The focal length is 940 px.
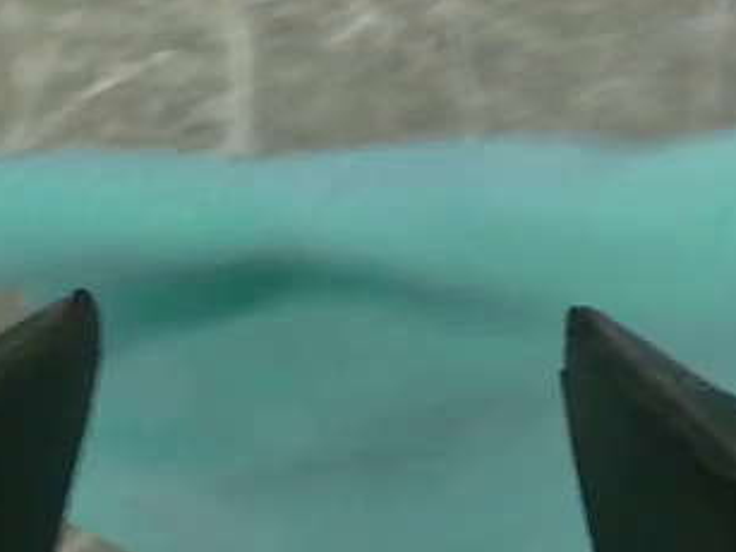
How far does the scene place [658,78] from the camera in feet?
1.56

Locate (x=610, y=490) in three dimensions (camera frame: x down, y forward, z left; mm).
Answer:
(28, 125, -32)

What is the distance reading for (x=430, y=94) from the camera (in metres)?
0.42

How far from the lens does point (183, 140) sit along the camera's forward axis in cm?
37.0

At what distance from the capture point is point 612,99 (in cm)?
46.1

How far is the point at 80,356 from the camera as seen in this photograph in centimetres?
14.4

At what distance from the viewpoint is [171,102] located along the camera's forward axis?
1.222 ft

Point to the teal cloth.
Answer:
[562,354]

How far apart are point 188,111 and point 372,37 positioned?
95 millimetres

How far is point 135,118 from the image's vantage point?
0.36 metres

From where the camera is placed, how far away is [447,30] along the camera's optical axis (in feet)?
1.42

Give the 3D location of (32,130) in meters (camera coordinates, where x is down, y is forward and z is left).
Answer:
(-0.055, 0.349, 0.126)

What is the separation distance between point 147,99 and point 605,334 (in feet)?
0.91
